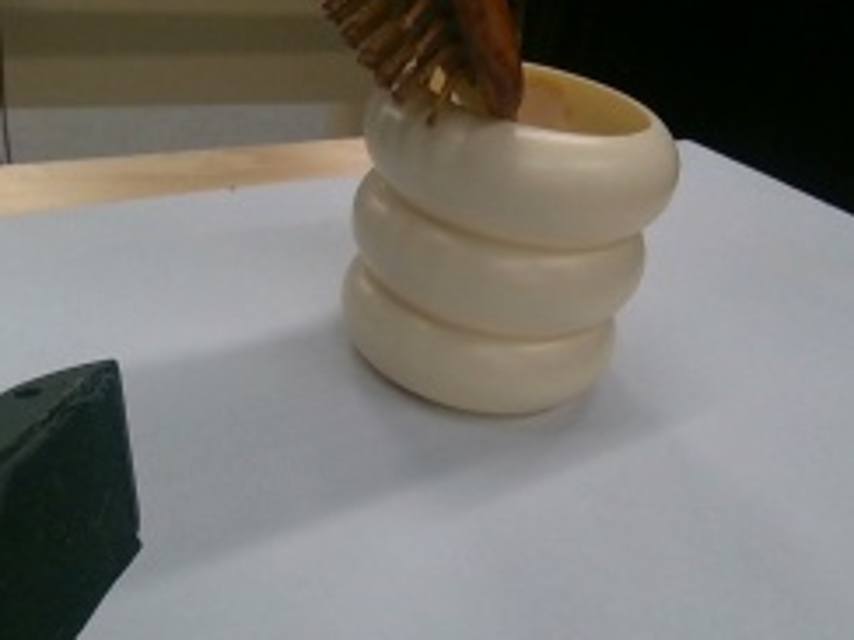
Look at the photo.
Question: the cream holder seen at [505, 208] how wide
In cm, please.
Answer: 9.4 centimeters

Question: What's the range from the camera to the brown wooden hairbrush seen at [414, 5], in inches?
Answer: 7.3 inches

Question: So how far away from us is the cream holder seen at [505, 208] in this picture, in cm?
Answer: 21.7 centimeters

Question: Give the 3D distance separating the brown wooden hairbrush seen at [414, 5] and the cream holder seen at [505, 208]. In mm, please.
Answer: 59 millimeters

